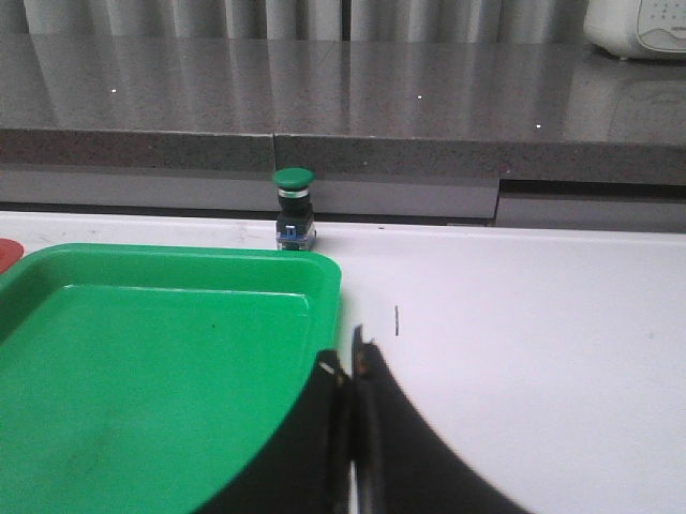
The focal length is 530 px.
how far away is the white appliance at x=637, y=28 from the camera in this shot Approximately 32.3 in.
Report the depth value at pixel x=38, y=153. 21.4 in or so.
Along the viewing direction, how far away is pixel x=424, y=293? Somewhere near 17.5 in.
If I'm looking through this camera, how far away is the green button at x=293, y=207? Its depth is about 18.8 in.
